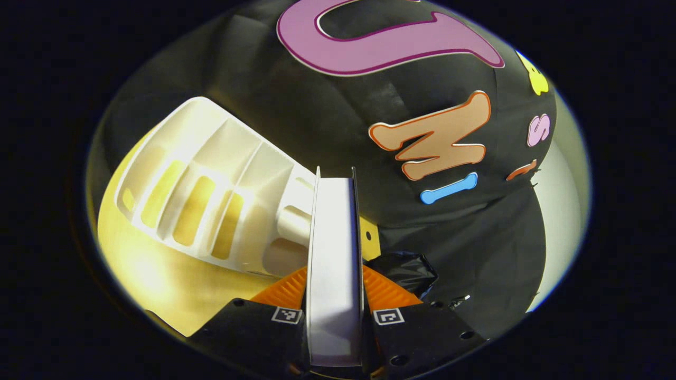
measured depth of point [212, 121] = 18.7 centimetres
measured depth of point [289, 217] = 28.8 centimetres
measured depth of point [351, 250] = 10.9 centimetres
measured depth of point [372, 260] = 54.7 centimetres
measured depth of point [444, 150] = 36.9 centimetres
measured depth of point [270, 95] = 26.6 centimetres
